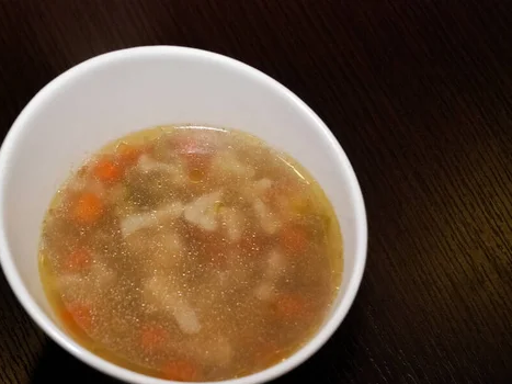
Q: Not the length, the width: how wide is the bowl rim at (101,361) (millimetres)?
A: Approximately 113 millimetres.
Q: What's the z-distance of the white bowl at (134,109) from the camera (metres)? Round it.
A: Approximately 0.39 metres.
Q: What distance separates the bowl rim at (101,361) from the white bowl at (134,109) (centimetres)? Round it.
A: Approximately 11 centimetres.
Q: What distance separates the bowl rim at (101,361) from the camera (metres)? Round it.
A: Approximately 0.31 metres.
